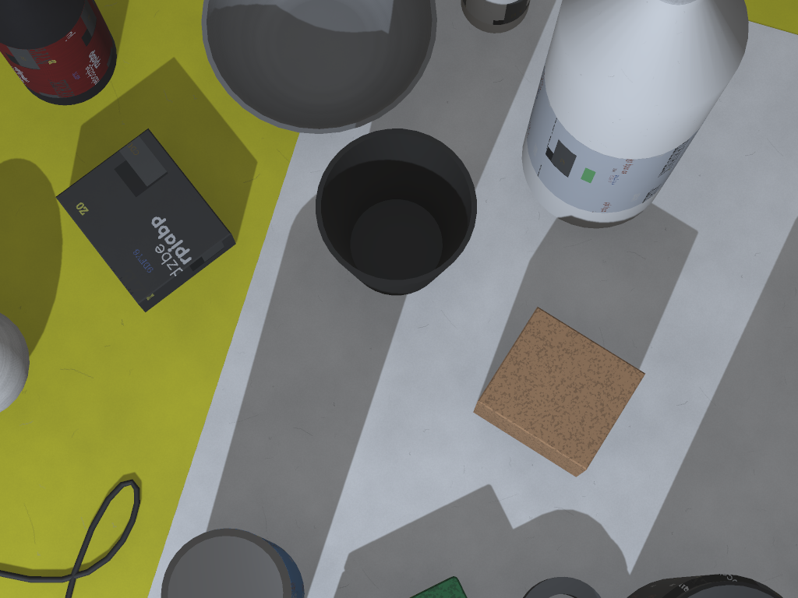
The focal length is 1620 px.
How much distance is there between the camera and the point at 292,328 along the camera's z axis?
0.961 meters

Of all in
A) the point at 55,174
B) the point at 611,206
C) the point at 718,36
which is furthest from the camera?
the point at 55,174

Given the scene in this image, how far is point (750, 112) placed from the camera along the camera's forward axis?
98.6 centimetres

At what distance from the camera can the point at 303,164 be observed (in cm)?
98.0

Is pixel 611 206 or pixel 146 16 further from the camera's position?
pixel 146 16

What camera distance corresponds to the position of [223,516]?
94.1 cm

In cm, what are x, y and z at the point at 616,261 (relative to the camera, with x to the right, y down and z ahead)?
(13.0, -2.3, 96.9)

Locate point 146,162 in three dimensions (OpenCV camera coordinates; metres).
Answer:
(-0.148, -0.080, 0.950)

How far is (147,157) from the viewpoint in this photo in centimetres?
95.1

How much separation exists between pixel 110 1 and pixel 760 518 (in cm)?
50.1

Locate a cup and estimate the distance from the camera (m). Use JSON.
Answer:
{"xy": [396, 209], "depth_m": 0.970}

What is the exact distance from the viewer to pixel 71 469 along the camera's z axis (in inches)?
37.24

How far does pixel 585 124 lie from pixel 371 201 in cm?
20.4

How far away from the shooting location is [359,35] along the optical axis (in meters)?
0.990

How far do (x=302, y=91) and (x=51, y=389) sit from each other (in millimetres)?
234

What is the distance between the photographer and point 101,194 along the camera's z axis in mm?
947

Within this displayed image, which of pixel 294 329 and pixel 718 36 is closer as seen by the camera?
pixel 718 36

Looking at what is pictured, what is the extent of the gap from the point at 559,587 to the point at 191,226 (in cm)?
29.7
